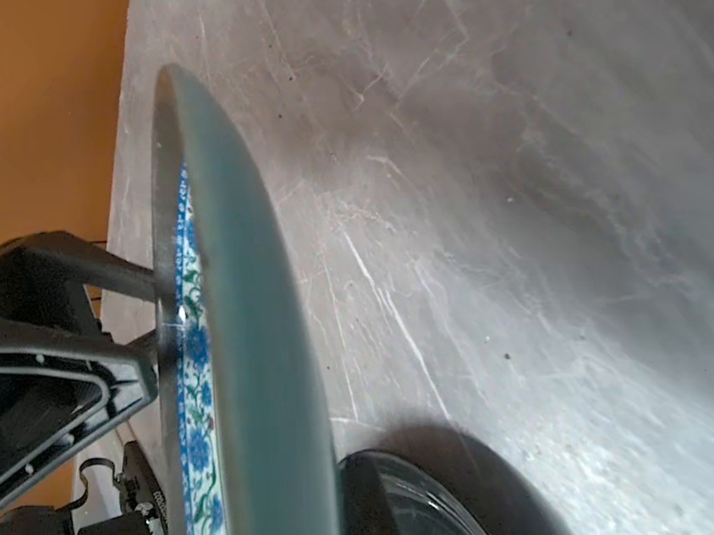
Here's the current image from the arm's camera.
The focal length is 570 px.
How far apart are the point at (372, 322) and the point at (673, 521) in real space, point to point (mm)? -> about 139 mm
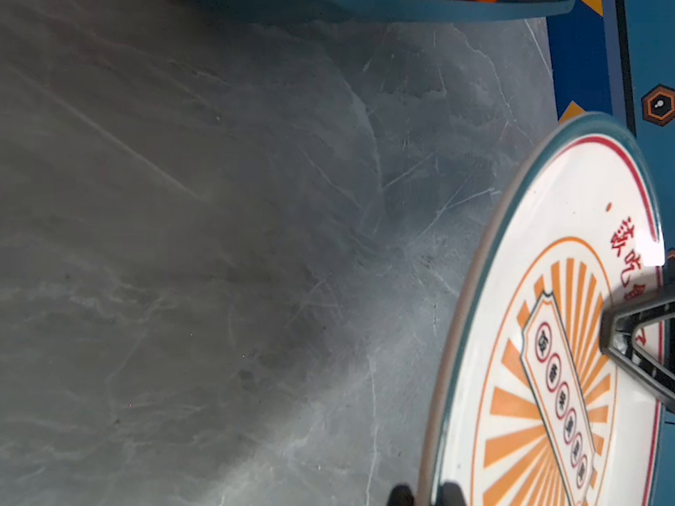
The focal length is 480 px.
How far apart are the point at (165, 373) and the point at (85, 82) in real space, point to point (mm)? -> about 93 mm
